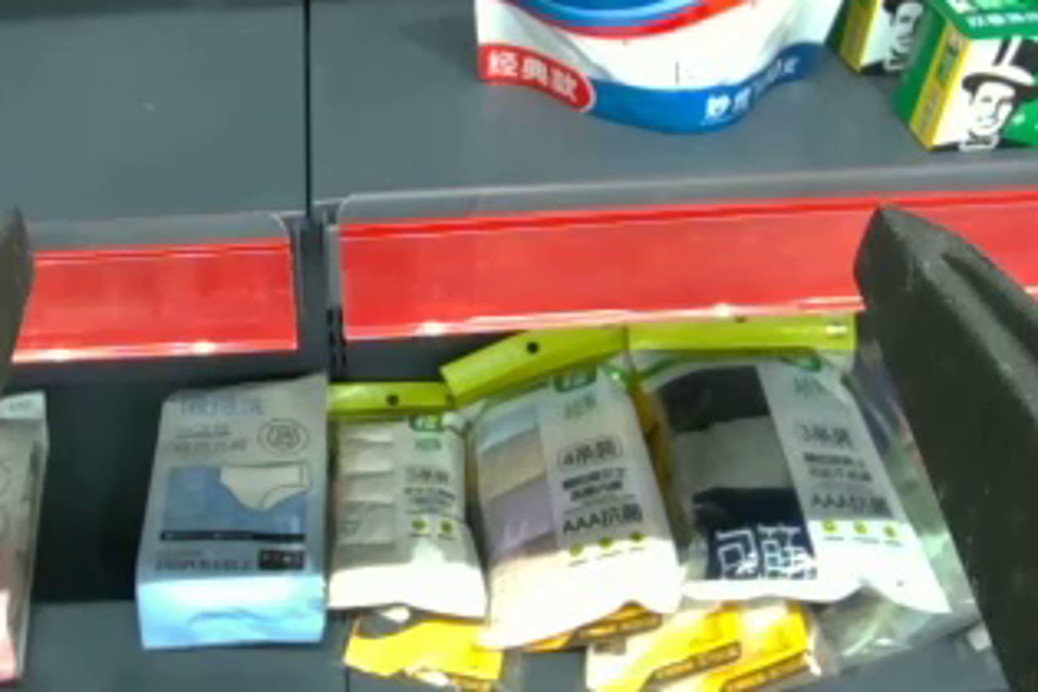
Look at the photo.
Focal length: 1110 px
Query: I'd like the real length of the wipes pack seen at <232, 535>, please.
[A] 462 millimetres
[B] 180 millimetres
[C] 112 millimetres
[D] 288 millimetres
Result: [B] 180 millimetres
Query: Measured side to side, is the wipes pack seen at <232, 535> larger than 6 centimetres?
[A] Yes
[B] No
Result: [A] Yes
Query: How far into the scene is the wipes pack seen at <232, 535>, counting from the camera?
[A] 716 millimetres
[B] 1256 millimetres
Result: [A] 716 millimetres
